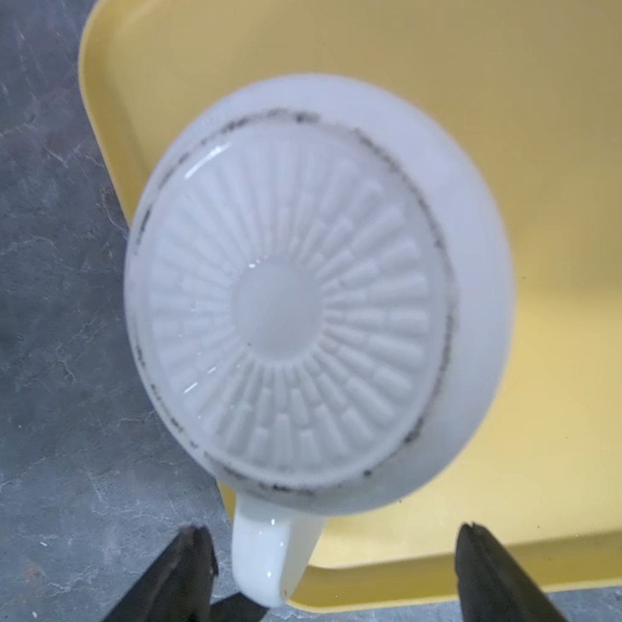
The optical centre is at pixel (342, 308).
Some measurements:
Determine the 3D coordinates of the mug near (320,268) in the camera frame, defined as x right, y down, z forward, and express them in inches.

(-0.1, -0.3, 3.2)

